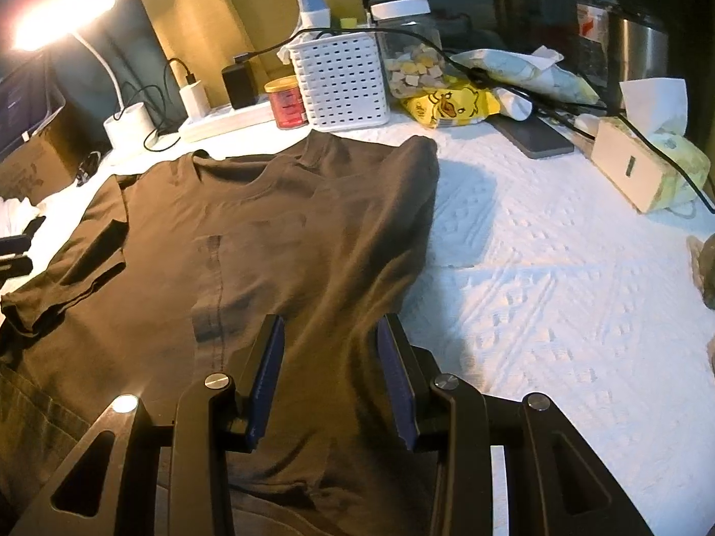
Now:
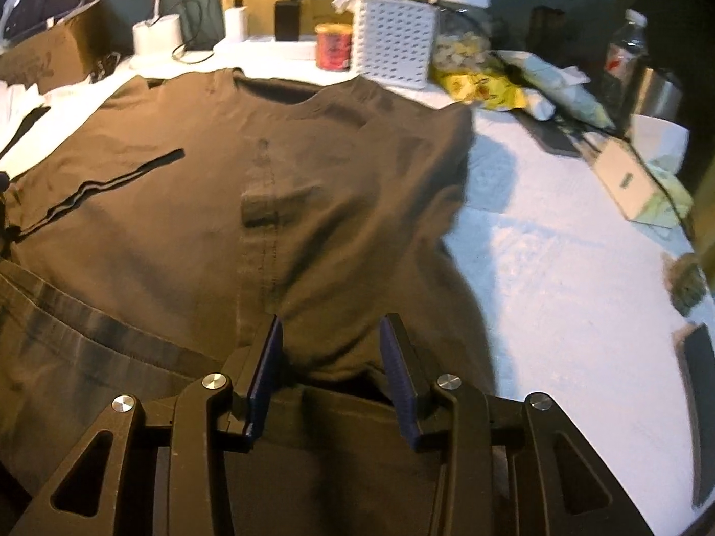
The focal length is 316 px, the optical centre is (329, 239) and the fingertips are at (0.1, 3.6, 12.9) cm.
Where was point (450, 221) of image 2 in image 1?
[400, 300]
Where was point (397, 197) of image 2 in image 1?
[340, 282]
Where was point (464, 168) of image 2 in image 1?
[427, 217]
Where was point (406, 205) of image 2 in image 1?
[344, 291]
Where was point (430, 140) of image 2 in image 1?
[379, 197]
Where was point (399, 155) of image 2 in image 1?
[347, 225]
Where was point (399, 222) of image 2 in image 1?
[339, 314]
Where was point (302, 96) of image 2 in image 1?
[255, 172]
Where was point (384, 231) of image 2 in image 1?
[325, 328]
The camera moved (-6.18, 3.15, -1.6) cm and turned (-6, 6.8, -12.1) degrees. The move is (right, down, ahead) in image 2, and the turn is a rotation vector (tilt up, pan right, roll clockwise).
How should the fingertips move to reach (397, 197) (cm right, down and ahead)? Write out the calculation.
Same point in image 1: (340, 282)
Lens distortion: small
With the camera's turn undone = (340, 282) rotated by (6, -6.8, 12.1) degrees = (297, 246)
Disparity in x = 297 - 397 = -100 px
Pixels from centre = 297 - 329 = -32 px
Depth = (focal length × move right - pixels from centre × move ahead) / disparity = (316 × (-6.18) - (-32) × (-1.6)) / (-100) = (-1952.88 - 51.2) / (-100) = -2004.08 / (-100) = 20.0 cm
Right of the camera = (x - centre x) × depth / focal length = (397 - 329) × 20.0 / 316 = 4.3 cm
Down from the camera = (y - centre y) × depth / focal length = (197 - 239) × 20.0 / 316 = -2.7 cm
From the fingertips = (right, down, depth) - fingertips = (4.3, -2.7, 20.0) - (0.1, 3.6, 12.9) = (4.2, -6.3, 7.1) cm
Would the fingertips close on that exact spot? no
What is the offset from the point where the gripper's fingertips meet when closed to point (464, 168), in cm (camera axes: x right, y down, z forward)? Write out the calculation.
Same point in image 1: (427, 217)
Lens distortion: too large to triangulate
Depth ≈ 22.2 cm
Right of the camera ≈ 10.3 cm
Down from the camera ≈ -5.4 cm
From the fingertips = (right, down, depth) - fingertips = (10.3, -5.4, 22.2) - (0.1, 3.6, 12.9) = (10.2, -9.0, 9.3) cm
Would the fingertips close on that exact spot? no
